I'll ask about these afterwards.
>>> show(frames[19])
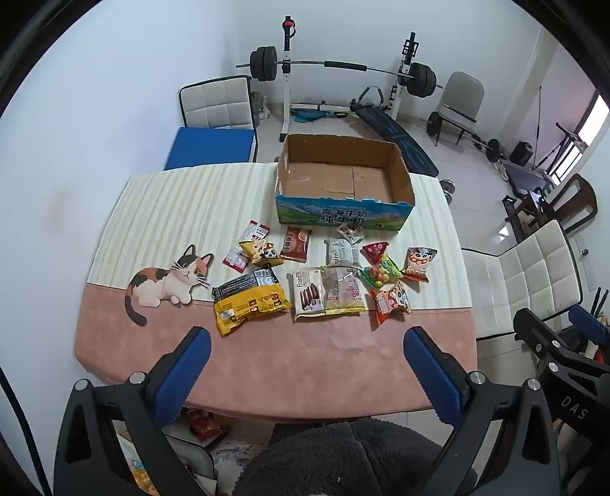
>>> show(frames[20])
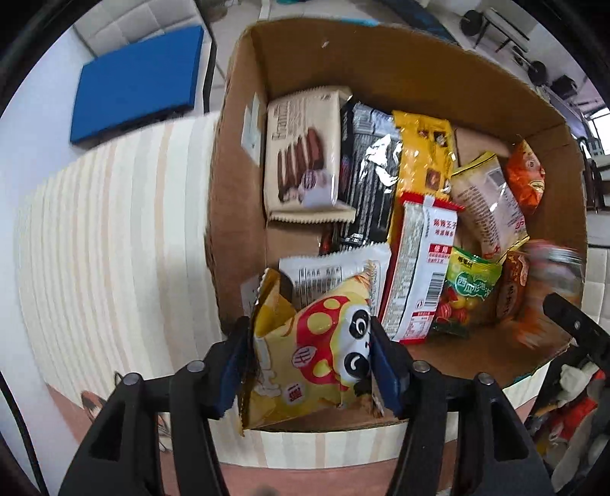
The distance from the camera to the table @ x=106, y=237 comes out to 23.9 cm.
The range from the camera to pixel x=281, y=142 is 18.8 cm.
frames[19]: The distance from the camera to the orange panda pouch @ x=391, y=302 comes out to 46.5 cm.
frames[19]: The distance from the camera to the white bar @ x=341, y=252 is 53.8 cm.
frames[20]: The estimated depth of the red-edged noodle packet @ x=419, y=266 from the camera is 19.1 cm.
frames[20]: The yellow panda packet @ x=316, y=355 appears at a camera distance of 9.1 cm.
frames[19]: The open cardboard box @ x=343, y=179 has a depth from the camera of 68.1 cm.
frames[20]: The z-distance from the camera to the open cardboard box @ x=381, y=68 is 15.0 cm.
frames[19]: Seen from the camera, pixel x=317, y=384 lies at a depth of 42.2 cm.
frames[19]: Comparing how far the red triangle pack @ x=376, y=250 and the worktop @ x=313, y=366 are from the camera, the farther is the red triangle pack.
